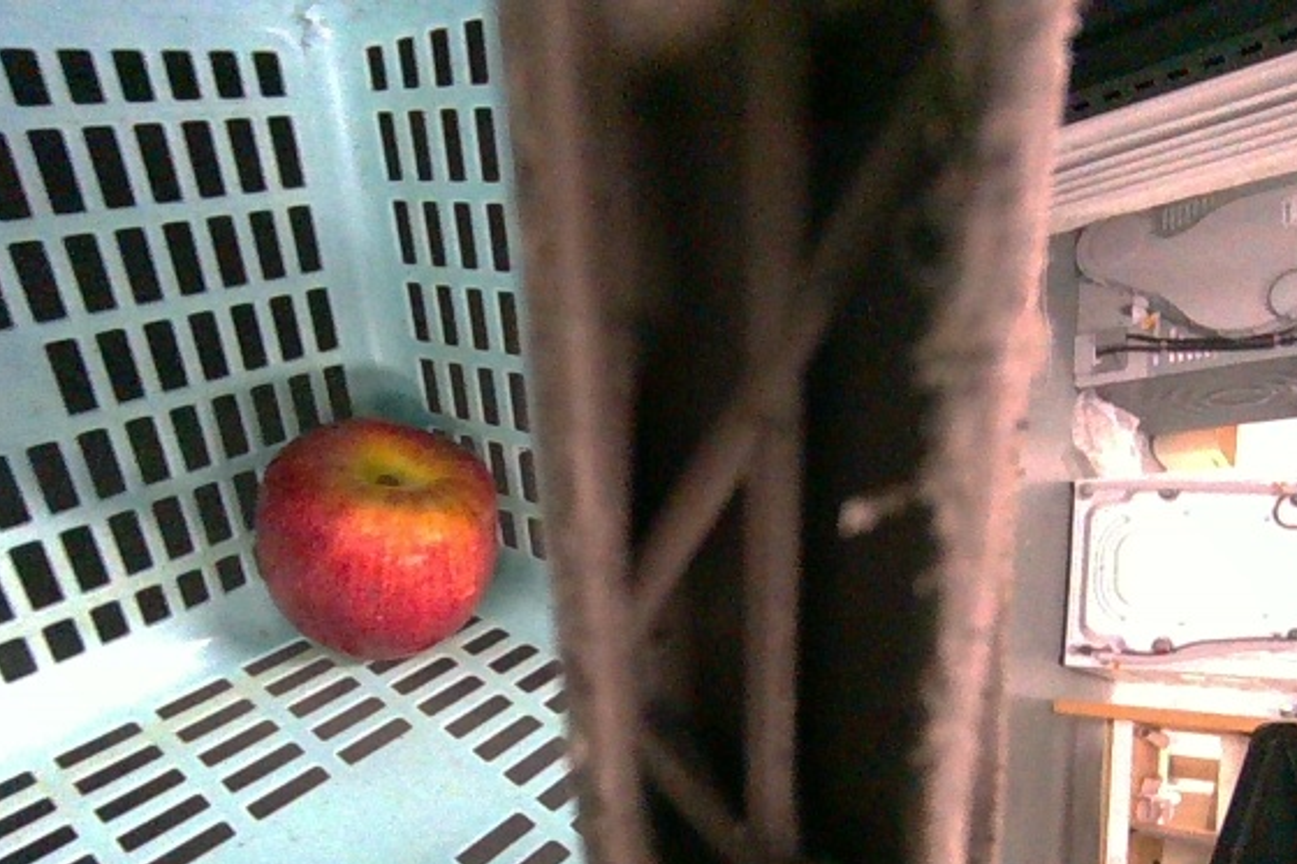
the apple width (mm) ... 73
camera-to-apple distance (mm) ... 279
